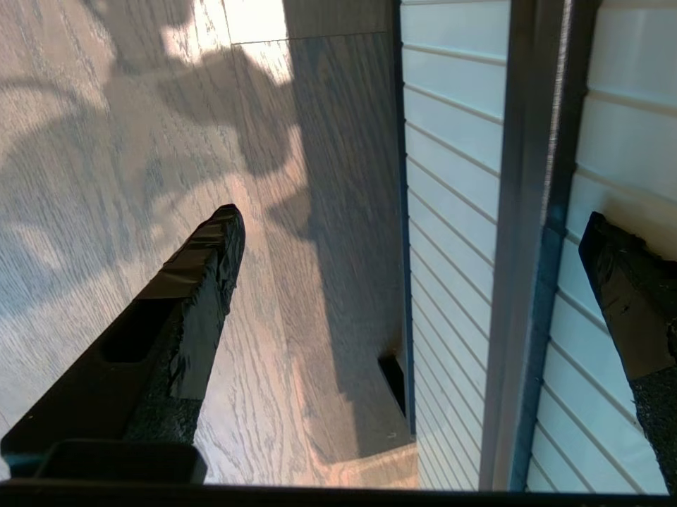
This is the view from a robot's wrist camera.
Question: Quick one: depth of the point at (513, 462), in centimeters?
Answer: Around 19.2 centimeters.

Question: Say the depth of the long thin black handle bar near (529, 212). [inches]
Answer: Around 5.7 inches.

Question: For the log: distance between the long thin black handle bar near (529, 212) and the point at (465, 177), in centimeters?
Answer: roughly 6.3 centimeters

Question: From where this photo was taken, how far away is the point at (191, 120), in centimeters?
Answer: 35.5 centimeters from the camera.

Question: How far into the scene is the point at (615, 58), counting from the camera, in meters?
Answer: 0.112 meters.

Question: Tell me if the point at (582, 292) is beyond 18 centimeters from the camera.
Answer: no

